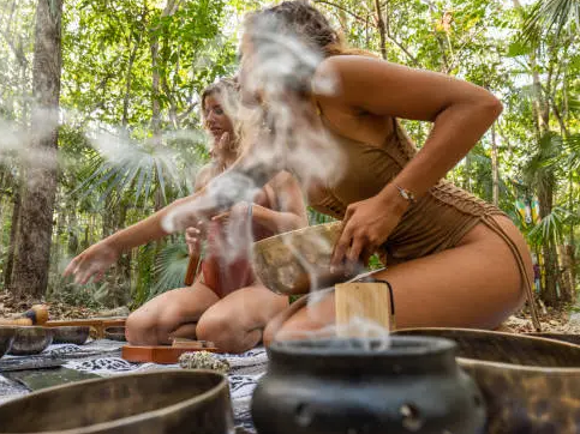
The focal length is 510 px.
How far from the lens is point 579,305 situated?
8.13 m

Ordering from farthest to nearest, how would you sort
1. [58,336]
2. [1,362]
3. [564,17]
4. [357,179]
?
[564,17], [58,336], [1,362], [357,179]

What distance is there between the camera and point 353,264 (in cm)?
174

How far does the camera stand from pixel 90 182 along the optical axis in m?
6.27

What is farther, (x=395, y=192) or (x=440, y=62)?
(x=440, y=62)

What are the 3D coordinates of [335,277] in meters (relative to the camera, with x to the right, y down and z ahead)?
(0.18, 0.24, 2.06)

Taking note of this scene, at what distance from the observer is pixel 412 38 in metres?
9.76

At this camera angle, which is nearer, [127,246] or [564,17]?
[127,246]

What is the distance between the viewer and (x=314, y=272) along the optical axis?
2063mm

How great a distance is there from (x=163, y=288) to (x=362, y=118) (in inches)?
157

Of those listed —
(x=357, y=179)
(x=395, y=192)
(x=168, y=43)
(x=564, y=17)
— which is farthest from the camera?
(x=168, y=43)

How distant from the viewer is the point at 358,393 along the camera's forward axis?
62 centimetres

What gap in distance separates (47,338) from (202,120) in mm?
1951

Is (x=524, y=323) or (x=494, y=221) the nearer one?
(x=494, y=221)

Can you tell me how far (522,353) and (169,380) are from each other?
748 millimetres

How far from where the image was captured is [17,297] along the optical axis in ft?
20.0

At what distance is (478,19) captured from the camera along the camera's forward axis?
851cm

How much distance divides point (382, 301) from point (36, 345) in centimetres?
226

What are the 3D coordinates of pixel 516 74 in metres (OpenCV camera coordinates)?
(4.76, -2.99, 10.94)

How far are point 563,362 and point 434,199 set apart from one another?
1.11m

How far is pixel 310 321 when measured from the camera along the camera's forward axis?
2007 mm

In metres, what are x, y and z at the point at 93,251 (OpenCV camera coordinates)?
(-0.89, 0.15, 2.27)

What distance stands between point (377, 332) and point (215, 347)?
212cm
